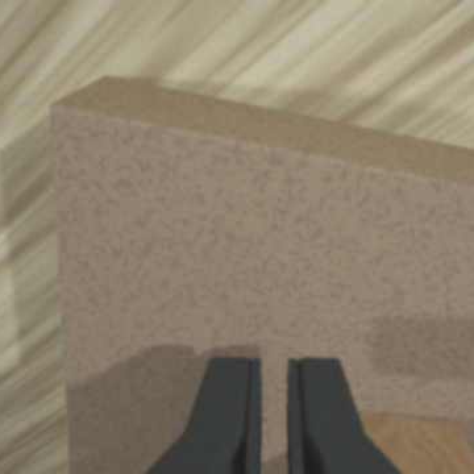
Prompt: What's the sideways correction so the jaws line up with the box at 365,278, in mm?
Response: 20 millimeters to the right

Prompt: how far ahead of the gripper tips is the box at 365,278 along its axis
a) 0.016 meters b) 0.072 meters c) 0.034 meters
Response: a

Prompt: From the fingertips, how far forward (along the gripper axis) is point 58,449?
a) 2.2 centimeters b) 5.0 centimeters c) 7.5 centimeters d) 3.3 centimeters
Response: b

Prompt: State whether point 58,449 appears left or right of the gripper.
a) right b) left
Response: b

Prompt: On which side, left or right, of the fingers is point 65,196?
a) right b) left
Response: b

